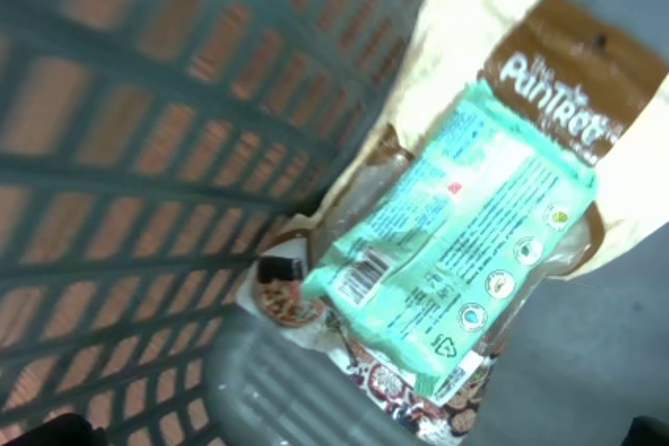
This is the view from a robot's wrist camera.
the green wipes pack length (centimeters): 12.5
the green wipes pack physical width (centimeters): 7.1
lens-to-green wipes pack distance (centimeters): 22.8
